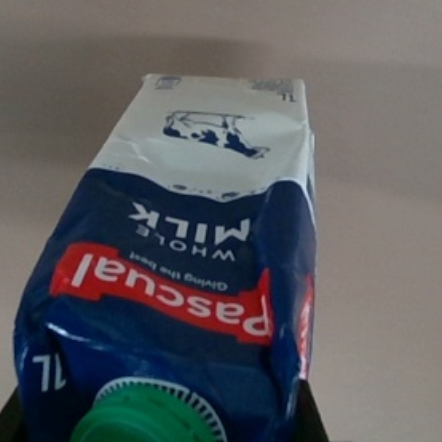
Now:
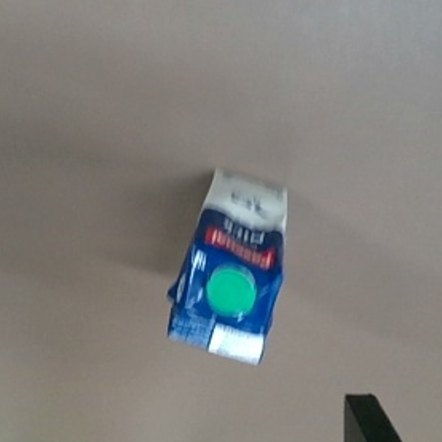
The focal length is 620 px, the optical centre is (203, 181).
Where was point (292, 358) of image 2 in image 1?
[407, 379]
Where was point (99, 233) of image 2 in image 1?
hidden
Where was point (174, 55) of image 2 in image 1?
out of view
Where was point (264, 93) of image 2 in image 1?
[326, 27]
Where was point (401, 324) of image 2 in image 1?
out of view
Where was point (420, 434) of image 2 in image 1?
out of view
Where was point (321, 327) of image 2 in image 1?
out of view
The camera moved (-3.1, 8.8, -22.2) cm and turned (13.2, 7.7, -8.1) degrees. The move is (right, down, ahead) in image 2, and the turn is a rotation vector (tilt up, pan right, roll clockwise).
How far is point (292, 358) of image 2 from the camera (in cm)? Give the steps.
Match in image 1: (407, 379)
Lens distortion: small
Without the rotation = (407, 379) rotated by (-13.2, -7.7, 8.1) degrees = (293, 566)
Disparity in y = 566 − 358 = 208 px
Pixels from centre = 566 − 181 = 385 px
Depth = (focal length × move down − pixels from centre × move ahead) ÷ disparity = (620 × 8.8 − 385 × (-22.2)) ÷ 208 = (5456 − (-8547)) ÷ 208 = 14003 ÷ 208 = 67.3 cm
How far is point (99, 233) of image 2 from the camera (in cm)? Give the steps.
Match in image 1: hidden, so can't triangulate
Depth by eye ≈ 64.9 cm
